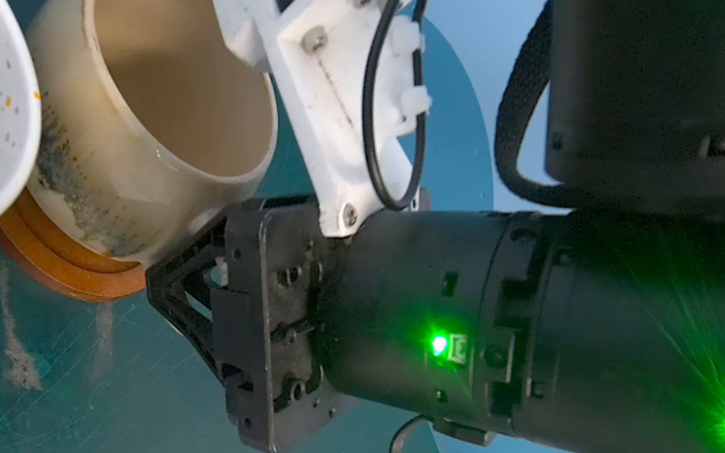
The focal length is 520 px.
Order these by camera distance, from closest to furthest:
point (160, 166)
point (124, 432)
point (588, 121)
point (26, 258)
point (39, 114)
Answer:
point (588, 121) → point (39, 114) → point (160, 166) → point (26, 258) → point (124, 432)

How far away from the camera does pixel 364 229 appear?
158 mm

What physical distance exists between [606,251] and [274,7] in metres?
0.106

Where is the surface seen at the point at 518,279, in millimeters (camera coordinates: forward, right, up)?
(132, 35, -13)

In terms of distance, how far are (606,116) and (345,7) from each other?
0.260 ft

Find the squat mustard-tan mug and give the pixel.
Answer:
[158, 89]

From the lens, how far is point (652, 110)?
105mm

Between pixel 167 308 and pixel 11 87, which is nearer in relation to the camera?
pixel 11 87

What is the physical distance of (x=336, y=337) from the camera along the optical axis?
0.489 feet

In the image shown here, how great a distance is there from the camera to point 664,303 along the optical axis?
0.117m

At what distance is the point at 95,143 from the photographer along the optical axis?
0.175m

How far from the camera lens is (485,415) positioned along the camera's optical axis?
131 mm

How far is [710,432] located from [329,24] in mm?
130

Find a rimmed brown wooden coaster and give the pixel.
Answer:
[70, 266]

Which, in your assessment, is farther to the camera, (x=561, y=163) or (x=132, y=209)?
(x=132, y=209)

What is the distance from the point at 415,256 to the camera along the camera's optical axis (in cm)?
14.6

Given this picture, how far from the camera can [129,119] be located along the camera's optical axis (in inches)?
6.75

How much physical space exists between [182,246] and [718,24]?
0.163 m

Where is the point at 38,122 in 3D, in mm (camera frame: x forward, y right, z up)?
(134, -88, 27)
